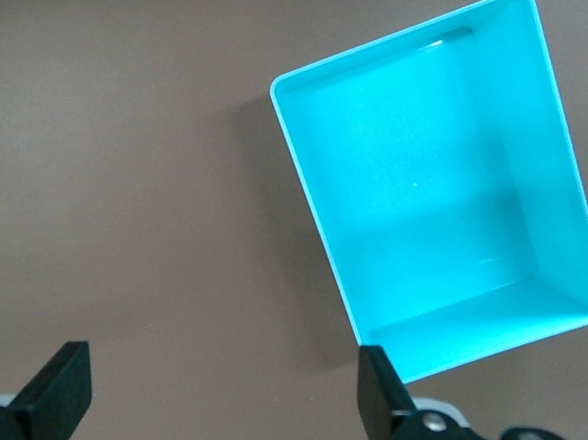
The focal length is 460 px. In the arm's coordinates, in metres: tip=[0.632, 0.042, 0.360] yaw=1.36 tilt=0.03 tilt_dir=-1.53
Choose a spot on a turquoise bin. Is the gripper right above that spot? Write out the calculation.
Turquoise bin: at (427, 133)
Where the gripper would land: (256, 201)
Error right in the picture ≈ 0.192 m
Error up in the picture ≈ 0.074 m
Picture right, in the arm's axes = (cos(yaw), sin(yaw)) = (cos(1.36), sin(1.36)) = (0.209, 0.978)
Picture up, in the arm's axes = (-sin(yaw), cos(yaw)) = (-0.978, 0.209)
Move = error right × picture right + error up × picture up = 0.192 × (0.209, 0.978) + 0.074 × (-0.978, 0.209) = (-0.032, 0.203) m
Goal = tip + move = (0.632, 0.042) + (-0.032, 0.203) = (0.600, 0.245) m
Distance to move = √((-0.032)² + 0.203²) = 0.206 m
Lined up (within 0.02 m)? 0.206 ≥ 0.02, so no
